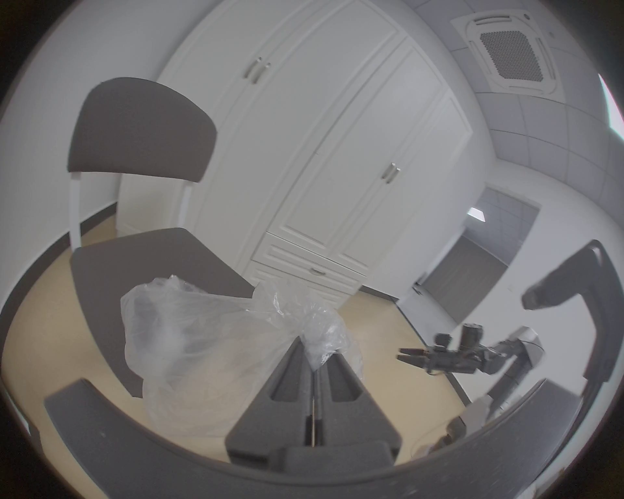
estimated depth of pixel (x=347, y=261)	1065 millimetres
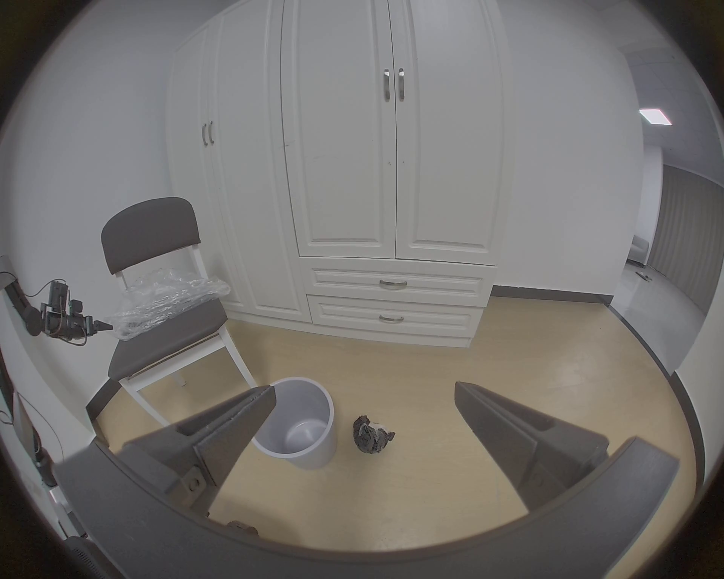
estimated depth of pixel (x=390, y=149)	544 millimetres
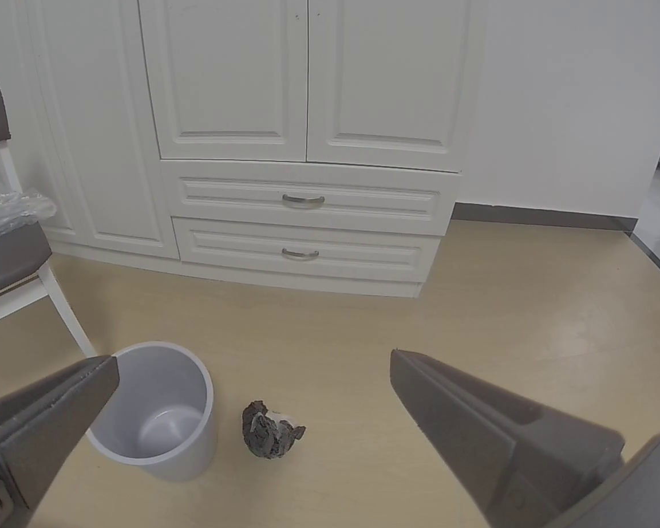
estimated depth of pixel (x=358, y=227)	816 millimetres
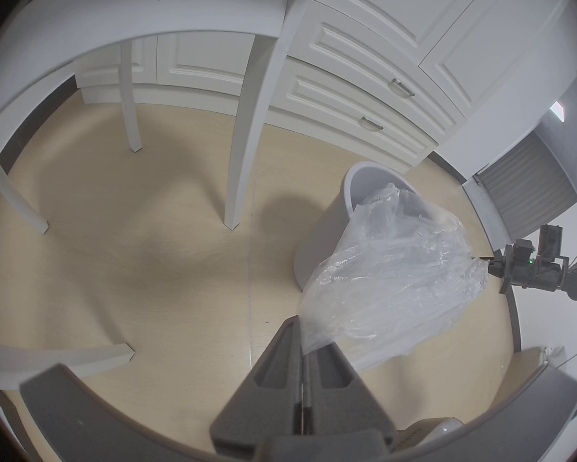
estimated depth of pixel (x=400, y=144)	669 millimetres
